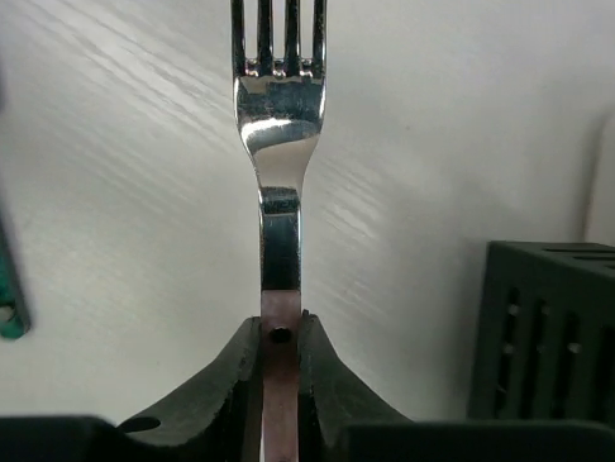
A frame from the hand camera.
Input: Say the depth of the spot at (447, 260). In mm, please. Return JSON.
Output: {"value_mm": 215}
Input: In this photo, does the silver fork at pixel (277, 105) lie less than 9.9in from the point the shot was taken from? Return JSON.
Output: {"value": true}
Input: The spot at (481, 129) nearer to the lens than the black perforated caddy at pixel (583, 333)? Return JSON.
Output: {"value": false}
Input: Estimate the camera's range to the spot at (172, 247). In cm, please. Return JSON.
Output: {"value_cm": 20.2}
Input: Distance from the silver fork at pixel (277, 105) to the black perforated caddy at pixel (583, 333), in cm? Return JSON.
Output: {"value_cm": 10.1}
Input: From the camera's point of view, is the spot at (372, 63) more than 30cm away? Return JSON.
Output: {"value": false}
